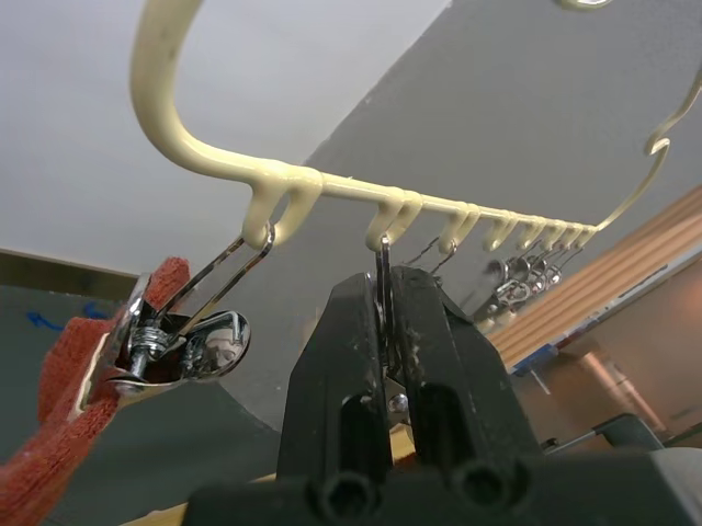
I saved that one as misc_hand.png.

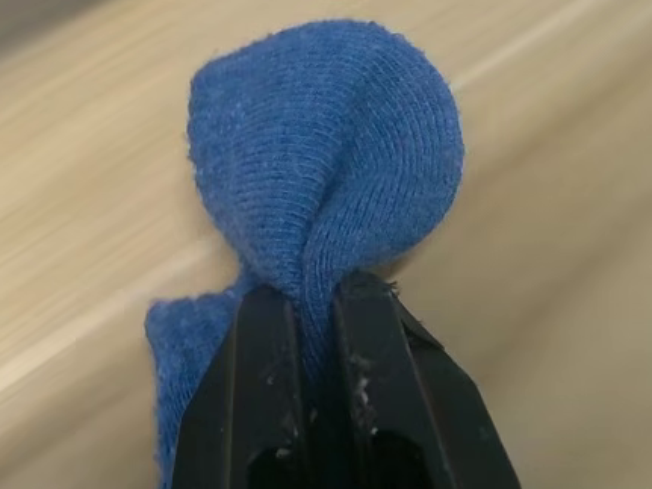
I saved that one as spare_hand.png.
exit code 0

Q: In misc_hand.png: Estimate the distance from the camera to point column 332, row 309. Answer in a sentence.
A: I'd say 0.086 m.
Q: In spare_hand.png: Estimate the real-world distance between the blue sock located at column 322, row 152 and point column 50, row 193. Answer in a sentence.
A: I get 0.067 m.
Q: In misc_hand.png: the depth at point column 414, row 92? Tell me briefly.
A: Looks like 0.860 m.
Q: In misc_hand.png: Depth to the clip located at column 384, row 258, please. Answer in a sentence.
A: I'd estimate 0.110 m.
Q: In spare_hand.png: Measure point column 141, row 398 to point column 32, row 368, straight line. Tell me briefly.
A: Approximately 0.022 m.
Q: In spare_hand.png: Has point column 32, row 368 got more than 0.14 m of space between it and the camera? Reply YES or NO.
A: NO.
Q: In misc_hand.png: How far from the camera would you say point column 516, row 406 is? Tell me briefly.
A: 0.063 m, roughly.
